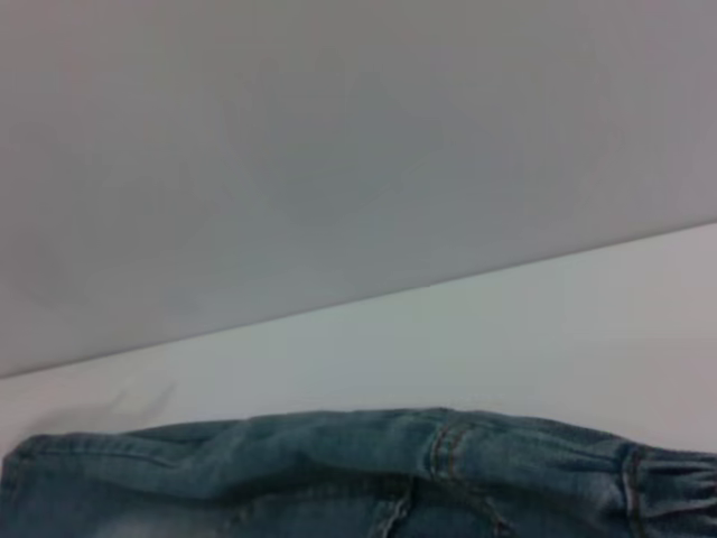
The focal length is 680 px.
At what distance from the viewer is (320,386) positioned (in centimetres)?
41.8

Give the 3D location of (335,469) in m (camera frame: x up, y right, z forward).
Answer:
(-0.101, -0.016, 0.346)

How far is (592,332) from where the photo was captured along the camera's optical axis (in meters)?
0.331

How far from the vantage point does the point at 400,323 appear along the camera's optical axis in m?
0.427

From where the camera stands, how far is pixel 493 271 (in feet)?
1.365

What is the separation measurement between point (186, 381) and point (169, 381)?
0.077 feet

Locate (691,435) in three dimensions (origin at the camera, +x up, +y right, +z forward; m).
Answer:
(-0.062, 0.123, 0.258)

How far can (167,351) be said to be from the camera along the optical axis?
0.584m

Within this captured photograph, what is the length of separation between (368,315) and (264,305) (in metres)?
0.097

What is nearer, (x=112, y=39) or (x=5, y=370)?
(x=112, y=39)

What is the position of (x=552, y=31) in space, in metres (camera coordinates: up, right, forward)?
(0.110, 0.086, 0.314)

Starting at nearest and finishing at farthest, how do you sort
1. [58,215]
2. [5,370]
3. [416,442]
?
[416,442] < [58,215] < [5,370]

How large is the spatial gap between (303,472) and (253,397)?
0.105m

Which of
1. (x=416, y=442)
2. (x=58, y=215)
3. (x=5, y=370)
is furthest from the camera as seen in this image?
(x=5, y=370)

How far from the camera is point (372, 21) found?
33.7 cm

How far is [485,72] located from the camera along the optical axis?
336mm

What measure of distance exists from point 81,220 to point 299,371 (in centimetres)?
21.4

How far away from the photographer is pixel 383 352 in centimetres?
41.1

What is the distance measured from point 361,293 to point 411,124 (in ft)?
0.461

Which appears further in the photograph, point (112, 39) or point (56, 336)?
point (56, 336)

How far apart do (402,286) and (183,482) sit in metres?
0.181

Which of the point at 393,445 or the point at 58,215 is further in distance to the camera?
the point at 58,215

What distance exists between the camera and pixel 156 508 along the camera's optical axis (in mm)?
407
